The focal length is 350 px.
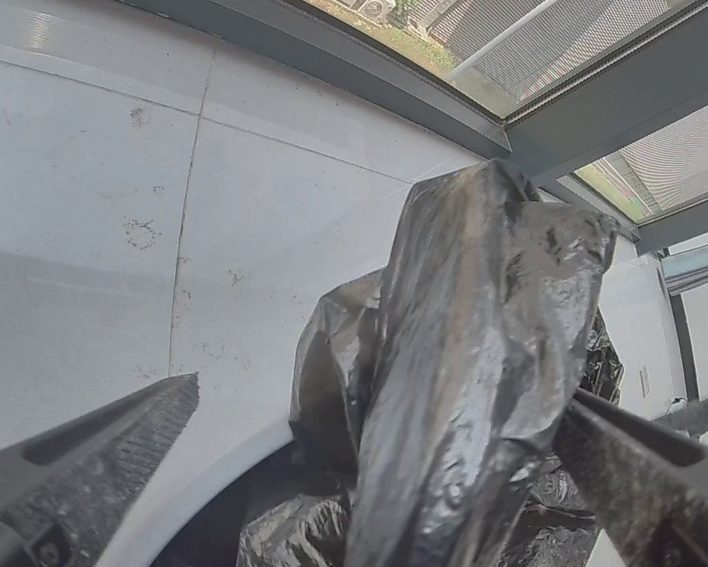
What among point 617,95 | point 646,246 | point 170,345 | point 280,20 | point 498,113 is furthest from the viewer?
point 646,246

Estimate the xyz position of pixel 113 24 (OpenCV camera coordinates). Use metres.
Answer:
(-0.291, -0.291, 0.296)

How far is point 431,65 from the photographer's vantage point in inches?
22.82

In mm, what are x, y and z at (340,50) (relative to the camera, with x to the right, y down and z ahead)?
(-20, -343, 453)

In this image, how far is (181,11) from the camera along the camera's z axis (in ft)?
1.106

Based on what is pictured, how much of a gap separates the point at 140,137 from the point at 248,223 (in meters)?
0.148

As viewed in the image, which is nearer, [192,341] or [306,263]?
[192,341]

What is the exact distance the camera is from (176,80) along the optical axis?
1.126 ft

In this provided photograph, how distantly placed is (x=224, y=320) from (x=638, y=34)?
84.9cm

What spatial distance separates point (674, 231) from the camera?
146.8 centimetres

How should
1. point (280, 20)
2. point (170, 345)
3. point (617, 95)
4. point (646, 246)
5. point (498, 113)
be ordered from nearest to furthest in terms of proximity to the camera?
point (170, 345) < point (280, 20) < point (617, 95) < point (498, 113) < point (646, 246)

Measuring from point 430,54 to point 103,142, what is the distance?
55.6cm

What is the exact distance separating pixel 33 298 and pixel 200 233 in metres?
0.167

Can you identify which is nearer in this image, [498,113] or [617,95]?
[617,95]

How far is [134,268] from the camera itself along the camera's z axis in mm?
294

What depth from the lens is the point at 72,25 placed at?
265 mm

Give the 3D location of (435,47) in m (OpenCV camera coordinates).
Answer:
(0.151, -0.420, 0.542)

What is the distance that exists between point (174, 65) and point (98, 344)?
321 millimetres

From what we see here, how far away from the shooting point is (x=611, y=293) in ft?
3.680

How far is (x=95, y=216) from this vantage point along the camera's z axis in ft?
0.910

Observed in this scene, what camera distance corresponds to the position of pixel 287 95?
0.439 metres

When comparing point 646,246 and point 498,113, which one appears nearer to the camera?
point 498,113

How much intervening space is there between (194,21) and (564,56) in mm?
675
